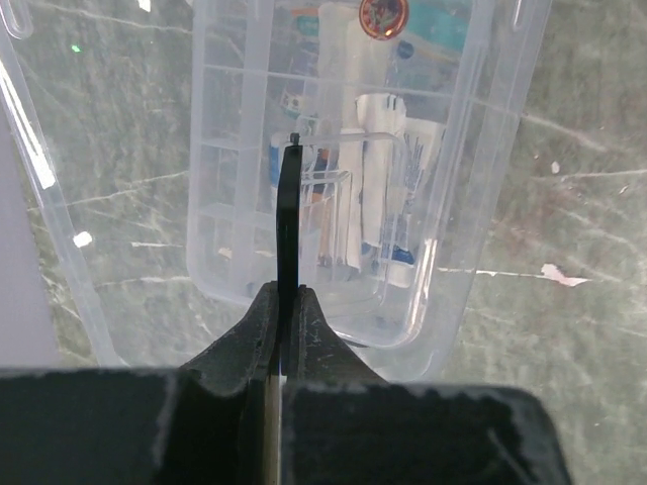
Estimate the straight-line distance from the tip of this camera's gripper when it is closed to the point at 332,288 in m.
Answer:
0.120

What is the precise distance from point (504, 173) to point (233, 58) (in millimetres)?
214

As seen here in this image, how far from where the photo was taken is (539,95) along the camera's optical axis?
312mm

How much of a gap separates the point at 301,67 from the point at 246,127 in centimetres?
4.6

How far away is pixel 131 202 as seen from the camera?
0.463 m

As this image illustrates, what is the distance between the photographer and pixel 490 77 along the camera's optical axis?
1.046 feet

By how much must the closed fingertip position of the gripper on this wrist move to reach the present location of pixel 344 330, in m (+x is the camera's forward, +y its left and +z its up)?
(0.120, -0.023, -0.036)

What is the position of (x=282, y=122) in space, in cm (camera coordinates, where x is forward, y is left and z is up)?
(24.5, 2.3, 6.7)

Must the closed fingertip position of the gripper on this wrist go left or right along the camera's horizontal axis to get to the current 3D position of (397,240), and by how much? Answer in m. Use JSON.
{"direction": "right", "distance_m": 0.052}

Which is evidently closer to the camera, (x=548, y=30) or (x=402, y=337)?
(x=402, y=337)

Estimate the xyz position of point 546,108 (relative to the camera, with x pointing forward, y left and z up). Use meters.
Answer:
(0.313, -0.158, 0.095)

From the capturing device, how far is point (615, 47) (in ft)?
0.952

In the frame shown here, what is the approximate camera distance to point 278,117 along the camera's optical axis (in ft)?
0.804

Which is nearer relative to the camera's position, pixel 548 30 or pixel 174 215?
pixel 548 30

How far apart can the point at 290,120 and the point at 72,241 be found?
394mm

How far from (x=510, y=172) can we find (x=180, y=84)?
30.0 centimetres

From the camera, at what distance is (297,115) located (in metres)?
0.242

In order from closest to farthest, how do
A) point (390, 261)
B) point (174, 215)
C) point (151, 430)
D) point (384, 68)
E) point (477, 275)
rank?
point (151, 430) < point (384, 68) < point (390, 261) < point (477, 275) < point (174, 215)

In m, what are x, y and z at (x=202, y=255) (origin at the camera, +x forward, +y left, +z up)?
(0.288, 0.081, -0.008)

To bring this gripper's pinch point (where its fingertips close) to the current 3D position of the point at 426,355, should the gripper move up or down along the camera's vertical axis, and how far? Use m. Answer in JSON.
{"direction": "down", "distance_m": 0.083}

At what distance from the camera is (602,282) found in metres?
0.330

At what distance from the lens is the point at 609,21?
0.944 ft

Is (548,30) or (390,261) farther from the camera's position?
(548,30)

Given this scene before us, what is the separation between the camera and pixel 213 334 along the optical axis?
0.473 m

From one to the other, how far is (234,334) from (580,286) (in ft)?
1.053

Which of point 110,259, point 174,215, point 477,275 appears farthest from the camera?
point 110,259

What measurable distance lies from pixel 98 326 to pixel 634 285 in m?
0.555
